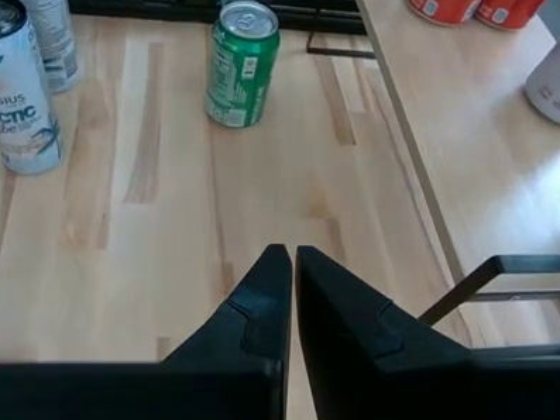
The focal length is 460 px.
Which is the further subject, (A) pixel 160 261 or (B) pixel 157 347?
(A) pixel 160 261

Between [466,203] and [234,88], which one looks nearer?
[466,203]

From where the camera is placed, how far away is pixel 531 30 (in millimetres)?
450

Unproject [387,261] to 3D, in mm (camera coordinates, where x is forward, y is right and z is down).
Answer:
(450, 103, 49)

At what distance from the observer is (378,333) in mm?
66

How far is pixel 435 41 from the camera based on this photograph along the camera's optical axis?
410mm

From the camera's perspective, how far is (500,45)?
1.399ft

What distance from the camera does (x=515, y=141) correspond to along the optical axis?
0.357 m

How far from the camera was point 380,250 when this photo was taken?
0.455 m

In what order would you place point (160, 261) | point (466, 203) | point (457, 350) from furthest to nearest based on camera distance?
point (160, 261) > point (466, 203) > point (457, 350)

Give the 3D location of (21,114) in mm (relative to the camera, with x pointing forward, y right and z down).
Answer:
(353, -207, -76)

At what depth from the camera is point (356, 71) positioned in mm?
596

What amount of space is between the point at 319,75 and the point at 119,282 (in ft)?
1.166

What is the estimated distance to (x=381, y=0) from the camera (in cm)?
43.1

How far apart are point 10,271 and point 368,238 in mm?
323

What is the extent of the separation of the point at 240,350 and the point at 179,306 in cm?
33.8

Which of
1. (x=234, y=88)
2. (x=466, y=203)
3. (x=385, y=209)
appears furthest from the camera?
(x=385, y=209)

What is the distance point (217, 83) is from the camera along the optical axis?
0.448 meters

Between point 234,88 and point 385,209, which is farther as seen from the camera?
point 385,209

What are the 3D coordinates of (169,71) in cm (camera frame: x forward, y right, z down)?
(52.9, -13.0, -16.4)

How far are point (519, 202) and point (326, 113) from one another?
268mm

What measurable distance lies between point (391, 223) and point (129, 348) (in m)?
0.277

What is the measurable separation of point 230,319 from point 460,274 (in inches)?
9.66
